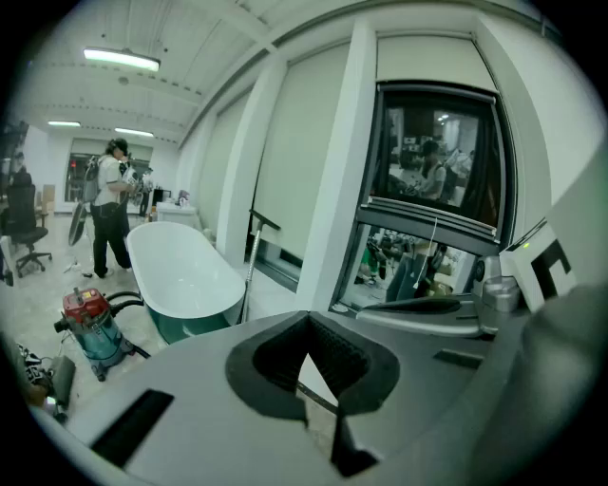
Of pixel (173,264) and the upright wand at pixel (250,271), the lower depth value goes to the upright wand at pixel (250,271).
